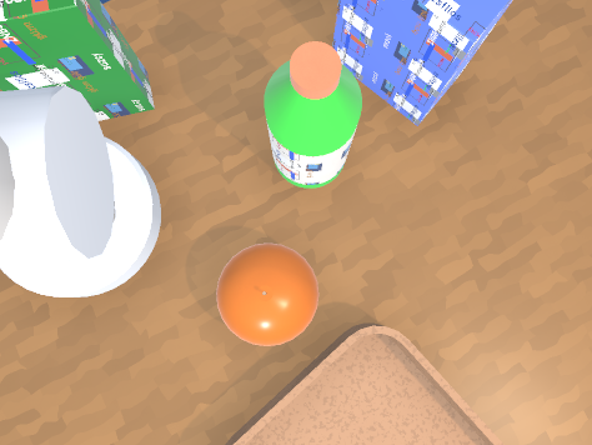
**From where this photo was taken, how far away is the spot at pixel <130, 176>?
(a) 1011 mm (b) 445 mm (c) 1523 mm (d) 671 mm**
(b) 445 mm

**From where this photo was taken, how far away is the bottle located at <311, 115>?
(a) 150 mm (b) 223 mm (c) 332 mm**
(c) 332 mm

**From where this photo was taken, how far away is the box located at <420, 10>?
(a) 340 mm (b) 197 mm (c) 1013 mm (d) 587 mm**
(a) 340 mm

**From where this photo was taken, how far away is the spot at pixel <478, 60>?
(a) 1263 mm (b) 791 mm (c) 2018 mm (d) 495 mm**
(d) 495 mm

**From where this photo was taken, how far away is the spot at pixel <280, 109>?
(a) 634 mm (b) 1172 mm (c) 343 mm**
(c) 343 mm

